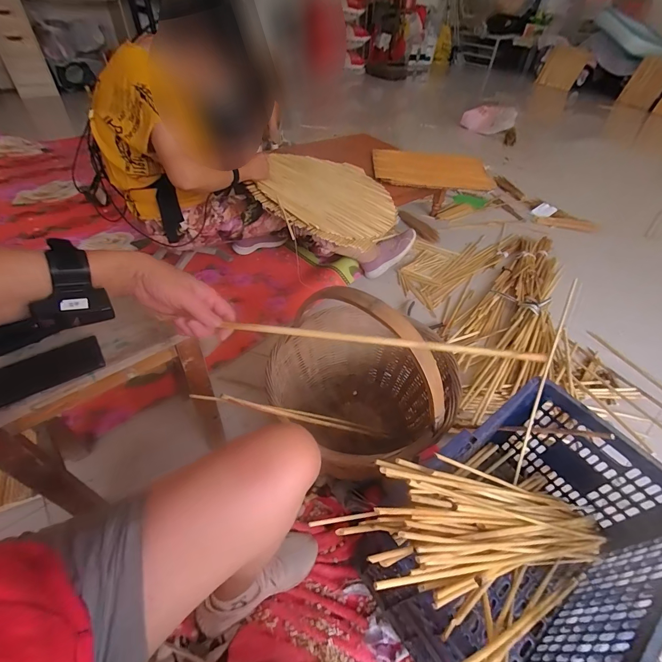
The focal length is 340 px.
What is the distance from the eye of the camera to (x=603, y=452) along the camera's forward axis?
688 mm

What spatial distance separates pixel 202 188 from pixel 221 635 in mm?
1000

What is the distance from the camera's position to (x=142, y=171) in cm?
101.9

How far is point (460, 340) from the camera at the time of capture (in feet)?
3.925

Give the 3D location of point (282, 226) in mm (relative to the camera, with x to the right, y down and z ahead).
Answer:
(-183, -397, 1305)

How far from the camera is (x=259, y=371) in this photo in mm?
1091

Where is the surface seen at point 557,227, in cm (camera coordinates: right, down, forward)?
(123.6, -56.2, 187.5)

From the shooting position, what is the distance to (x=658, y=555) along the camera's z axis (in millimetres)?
575

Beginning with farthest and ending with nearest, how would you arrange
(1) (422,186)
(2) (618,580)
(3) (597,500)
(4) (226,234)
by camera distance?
(1) (422,186) → (4) (226,234) → (3) (597,500) → (2) (618,580)

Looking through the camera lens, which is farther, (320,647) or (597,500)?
(597,500)

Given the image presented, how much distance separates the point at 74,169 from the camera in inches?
78.00

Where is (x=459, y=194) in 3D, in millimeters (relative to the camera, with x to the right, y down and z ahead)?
(788, -838, 2116)

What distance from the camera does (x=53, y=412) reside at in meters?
0.505

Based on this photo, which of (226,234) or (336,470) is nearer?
(336,470)

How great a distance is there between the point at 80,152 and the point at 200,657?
239.8 cm

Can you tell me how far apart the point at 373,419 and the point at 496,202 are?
1.713 m

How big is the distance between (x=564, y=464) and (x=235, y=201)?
120.8cm

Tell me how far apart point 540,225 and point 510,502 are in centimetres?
179.0

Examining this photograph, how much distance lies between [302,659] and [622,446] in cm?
69.3

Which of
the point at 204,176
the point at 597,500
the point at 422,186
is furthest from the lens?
the point at 422,186

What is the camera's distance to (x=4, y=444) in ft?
1.573

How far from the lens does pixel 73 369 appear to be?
523 mm
